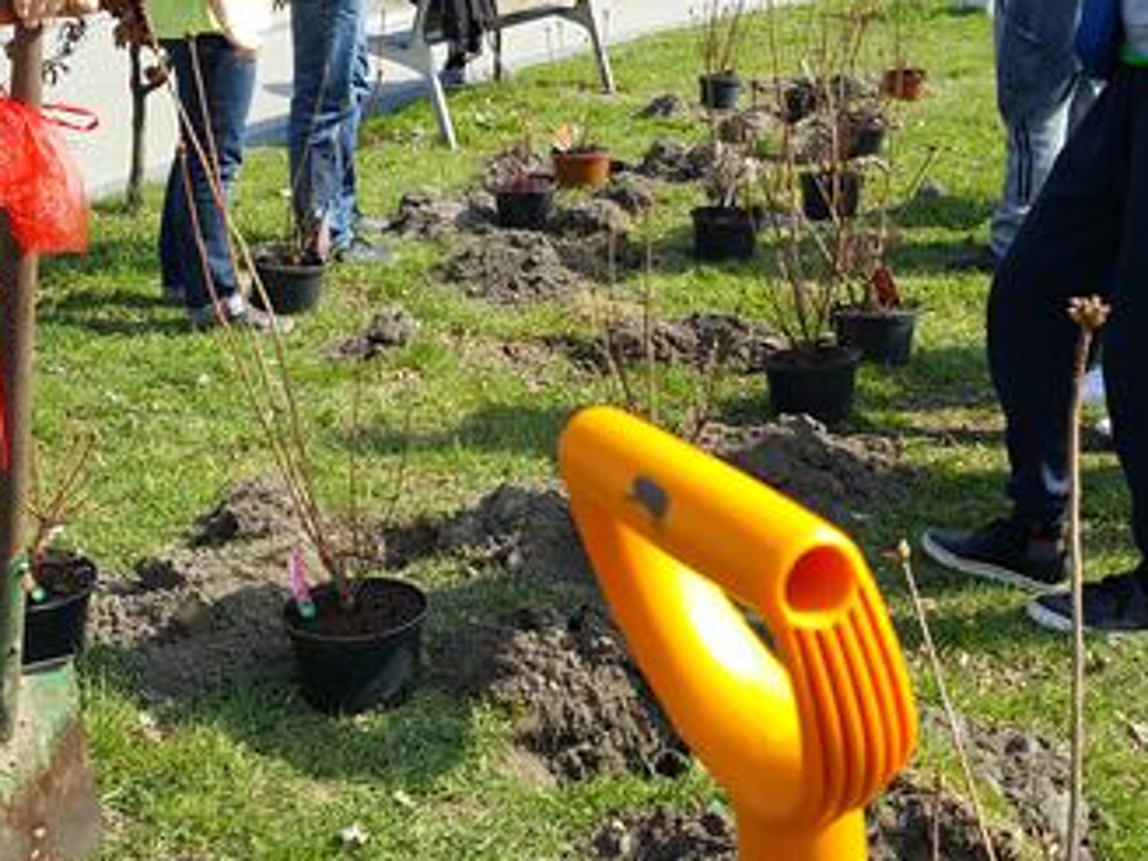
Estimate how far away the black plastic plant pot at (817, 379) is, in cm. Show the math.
Endpoints: (765, 382), (857, 382)
Real size ≈ 25.1 cm
Size in pixels = 857 - 765 = 92 px
Focal length ≈ 1700 px
Distance from the camera = focal length · real size / size in pixels = 1700 · 25.1 / 92 = 463.8 cm
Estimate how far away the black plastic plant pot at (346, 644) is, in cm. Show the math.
Endpoints: (282, 619), (425, 619)
Real size ≈ 26.3 cm
Size in pixels = 425 - 282 = 143 px
Distance from the camera = focal length · real size / size in pixels = 1700 · 26.3 / 143 = 312.7 cm
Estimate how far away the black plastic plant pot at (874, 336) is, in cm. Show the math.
Endpoints: (834, 336), (915, 336)
Real size ≈ 24.8 cm
Size in pixels = 915 - 834 = 81 px
Distance from the camera = focal length · real size / size in pixels = 1700 · 24.8 / 81 = 520.5 cm
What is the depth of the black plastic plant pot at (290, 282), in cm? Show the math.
Endpoints: (254, 269), (327, 269)
Real size ≈ 23.8 cm
Size in pixels = 327 - 254 = 73 px
Distance from the camera = focal length · real size / size in pixels = 1700 · 23.8 / 73 = 554.2 cm
